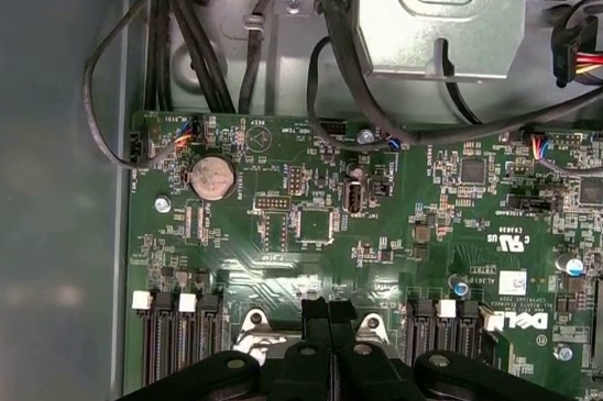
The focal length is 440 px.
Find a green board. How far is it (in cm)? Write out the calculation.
Position in the image: (283, 242)
Endpoints: (130, 202), (601, 277)
Size in the image = sqrt((601 - 130)^2 + (277 - 202)^2) = 477 px
Actual size ≈ 22.9 cm
Distance = focal length * actual size / size in the image = 440 * 22.9 / 477 = 21.1 cm
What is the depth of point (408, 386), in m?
0.089
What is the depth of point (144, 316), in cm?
19.4
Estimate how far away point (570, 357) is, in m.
0.207
